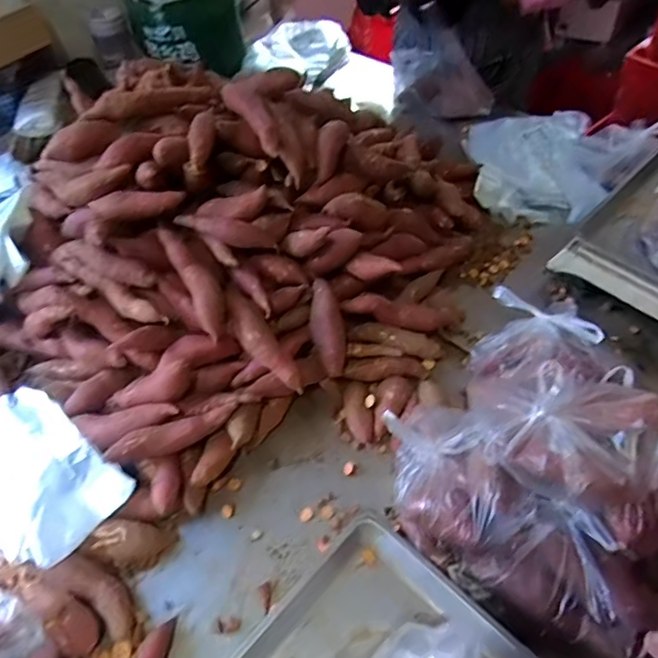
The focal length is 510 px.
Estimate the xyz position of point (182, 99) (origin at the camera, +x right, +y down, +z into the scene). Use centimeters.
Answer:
(-21.7, -34.0, 75.6)

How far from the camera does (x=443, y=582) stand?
50.5 cm

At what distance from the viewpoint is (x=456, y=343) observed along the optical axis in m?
0.783

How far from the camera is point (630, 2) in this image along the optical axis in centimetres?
209.5

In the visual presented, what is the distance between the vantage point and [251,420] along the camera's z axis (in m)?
0.658

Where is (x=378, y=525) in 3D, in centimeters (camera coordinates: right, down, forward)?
(5.2, 20.7, 53.7)

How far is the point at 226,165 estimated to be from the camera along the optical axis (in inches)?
29.69

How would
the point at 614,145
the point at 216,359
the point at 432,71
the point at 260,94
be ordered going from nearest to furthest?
the point at 216,359, the point at 260,94, the point at 614,145, the point at 432,71

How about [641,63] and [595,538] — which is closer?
[595,538]

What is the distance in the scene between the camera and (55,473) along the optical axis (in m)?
0.636

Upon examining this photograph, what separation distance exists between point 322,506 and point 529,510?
25.0 centimetres

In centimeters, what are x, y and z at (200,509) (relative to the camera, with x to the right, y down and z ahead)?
(-16.4, 23.1, 65.3)

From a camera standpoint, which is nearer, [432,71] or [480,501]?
[480,501]

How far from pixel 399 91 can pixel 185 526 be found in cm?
100.3

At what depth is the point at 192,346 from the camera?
67.7cm

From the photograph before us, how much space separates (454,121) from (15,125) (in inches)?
37.28

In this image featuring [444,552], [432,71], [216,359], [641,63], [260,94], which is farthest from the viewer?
[641,63]

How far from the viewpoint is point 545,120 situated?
3.412 feet

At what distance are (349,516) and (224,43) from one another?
114.7cm

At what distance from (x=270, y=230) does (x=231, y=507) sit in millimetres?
373

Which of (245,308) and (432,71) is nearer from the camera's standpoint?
(245,308)

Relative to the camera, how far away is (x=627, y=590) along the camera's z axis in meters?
0.518

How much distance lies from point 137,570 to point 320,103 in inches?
27.80
